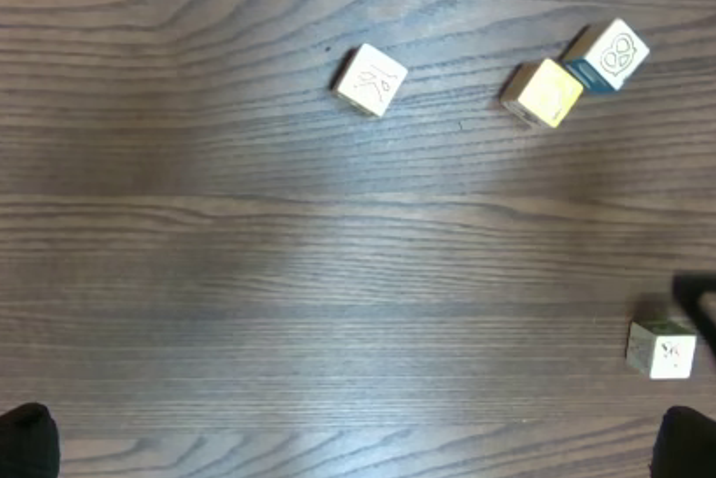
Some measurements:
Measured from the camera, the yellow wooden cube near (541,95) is 13 in away.
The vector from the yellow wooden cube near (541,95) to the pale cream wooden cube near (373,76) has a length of 4 in.
